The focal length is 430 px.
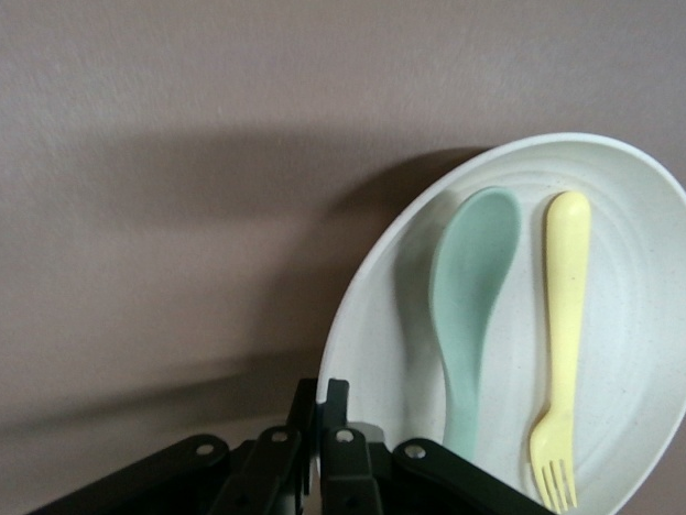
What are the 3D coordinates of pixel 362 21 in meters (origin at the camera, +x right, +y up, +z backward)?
(0.007, 0.081, -0.145)

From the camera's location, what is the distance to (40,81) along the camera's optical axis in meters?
0.123

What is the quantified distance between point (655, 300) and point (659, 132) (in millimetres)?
79

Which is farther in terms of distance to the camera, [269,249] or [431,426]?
[431,426]

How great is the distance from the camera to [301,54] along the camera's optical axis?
5.58 inches

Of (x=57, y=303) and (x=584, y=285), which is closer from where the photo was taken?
(x=57, y=303)

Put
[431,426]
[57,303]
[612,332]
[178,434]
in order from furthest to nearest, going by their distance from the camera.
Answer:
[612,332] > [431,426] > [178,434] > [57,303]

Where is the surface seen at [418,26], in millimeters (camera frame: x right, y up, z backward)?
(27, 82, -151)

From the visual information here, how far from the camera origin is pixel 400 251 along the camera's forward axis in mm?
158

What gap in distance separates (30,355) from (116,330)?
2.6 centimetres

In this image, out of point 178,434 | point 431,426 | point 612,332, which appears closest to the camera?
point 178,434

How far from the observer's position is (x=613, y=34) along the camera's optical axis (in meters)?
0.176

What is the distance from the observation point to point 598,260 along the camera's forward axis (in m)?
0.192

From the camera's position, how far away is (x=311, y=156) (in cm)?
15.0

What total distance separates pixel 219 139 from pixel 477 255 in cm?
10.0

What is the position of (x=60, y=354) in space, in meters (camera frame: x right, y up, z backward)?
(-0.093, -0.032, -0.140)

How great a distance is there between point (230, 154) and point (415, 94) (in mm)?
70

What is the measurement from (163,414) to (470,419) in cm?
12.2

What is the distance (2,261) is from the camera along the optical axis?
0.130m

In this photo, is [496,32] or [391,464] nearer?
[391,464]

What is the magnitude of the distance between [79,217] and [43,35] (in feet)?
0.169

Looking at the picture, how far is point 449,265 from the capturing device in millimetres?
155

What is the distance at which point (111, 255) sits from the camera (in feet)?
0.453
